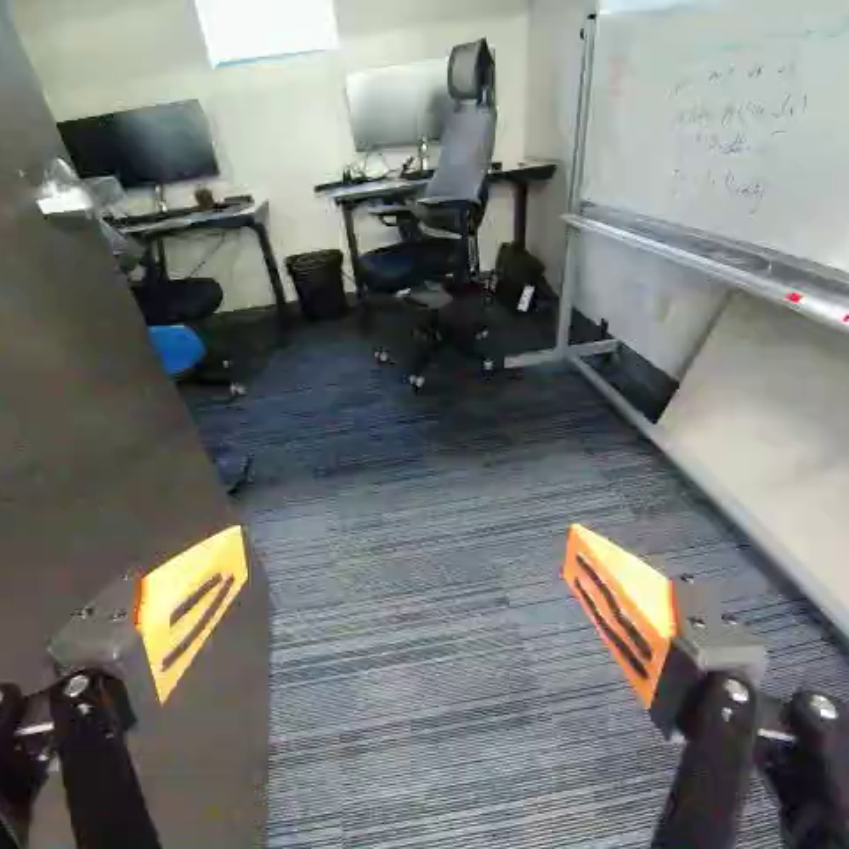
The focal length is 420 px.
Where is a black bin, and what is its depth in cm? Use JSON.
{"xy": [319, 283], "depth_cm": 279.5}
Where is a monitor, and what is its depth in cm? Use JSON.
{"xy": [144, 142], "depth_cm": 227.7}
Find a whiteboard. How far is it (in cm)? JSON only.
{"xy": [789, 142], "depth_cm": 76.6}
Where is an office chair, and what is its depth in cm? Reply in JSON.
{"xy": [464, 161], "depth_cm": 172.8}
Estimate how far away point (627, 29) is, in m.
1.134
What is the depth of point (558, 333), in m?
1.913
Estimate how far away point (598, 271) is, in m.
2.063
